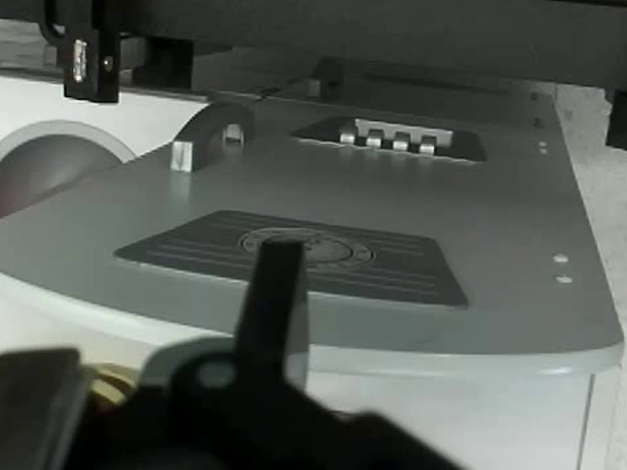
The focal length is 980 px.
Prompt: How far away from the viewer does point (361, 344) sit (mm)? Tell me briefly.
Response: The depth of point (361, 344) is 315 mm.

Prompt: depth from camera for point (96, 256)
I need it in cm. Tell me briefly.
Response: The distance from the camera to point (96, 256) is 37.9 cm.

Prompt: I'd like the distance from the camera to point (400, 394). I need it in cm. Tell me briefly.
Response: Along the camera's viewing axis, point (400, 394) is 36.0 cm out.

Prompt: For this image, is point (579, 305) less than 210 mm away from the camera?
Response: no

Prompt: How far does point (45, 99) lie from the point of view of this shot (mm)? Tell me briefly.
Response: Point (45, 99) is at a depth of 780 mm.

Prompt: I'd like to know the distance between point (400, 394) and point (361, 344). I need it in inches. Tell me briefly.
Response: Between point (400, 394) and point (361, 344), the distance is 2.1 in.

